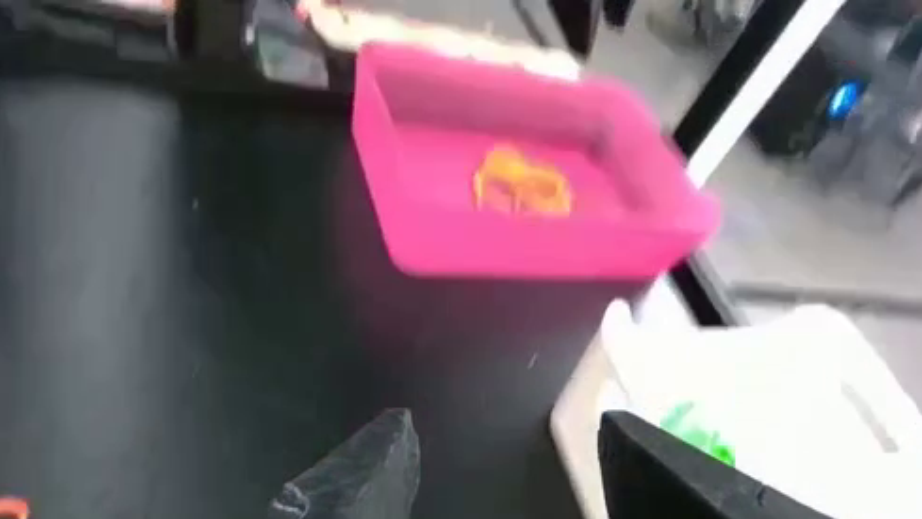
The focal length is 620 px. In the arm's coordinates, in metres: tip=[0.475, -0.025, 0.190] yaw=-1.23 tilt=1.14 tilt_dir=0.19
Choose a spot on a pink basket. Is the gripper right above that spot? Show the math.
Pink basket: at (511, 236)
Spot straight below the gripper: below the picture
Error right in the picture ≈ 0.070 m
Error up in the picture ≈ 0.260 m
Picture right, in the arm's axes = (cos(yaw), sin(yaw)) = (cos(-1.23), sin(-1.23)) = (0.334, -0.942)
Picture up, in the arm's axes = (-sin(yaw), cos(yaw)) = (0.942, 0.334)
Move = error right × picture right + error up × picture up = 0.070 × (0.334, -0.942) + 0.260 × (0.942, 0.334) = (0.268, 0.021) m
Goal = tip + move = (0.475, -0.025) + (0.268, 0.021) = (0.743, -0.004) m
Distance to move = √(0.268² + 0.021²) = 0.269 m
Lined up (within 0.02 m)? 0.269 ≥ 0.02, so no
